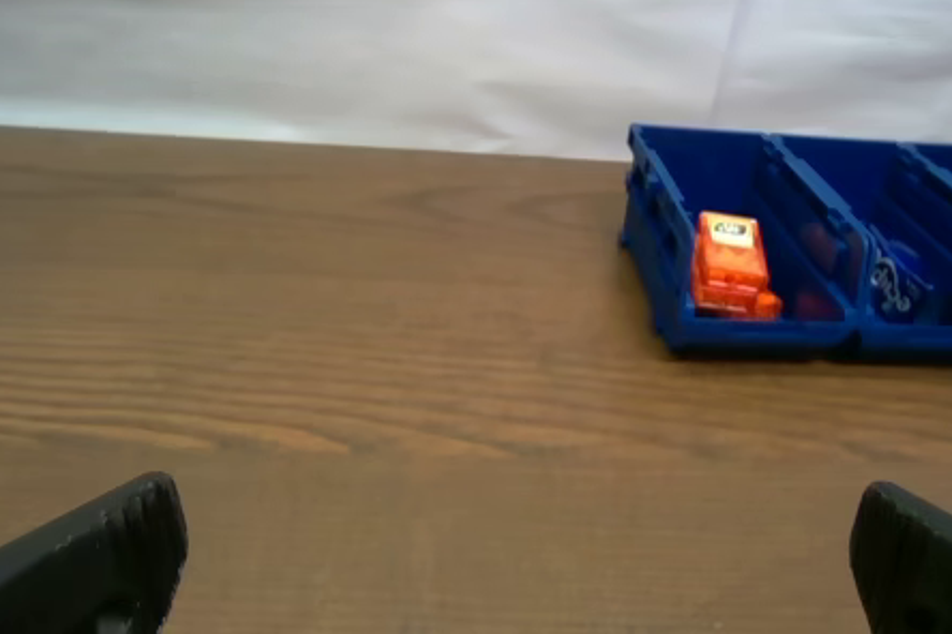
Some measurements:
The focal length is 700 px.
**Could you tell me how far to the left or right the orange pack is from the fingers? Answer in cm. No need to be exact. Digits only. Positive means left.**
-11

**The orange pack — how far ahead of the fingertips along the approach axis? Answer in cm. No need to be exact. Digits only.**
29

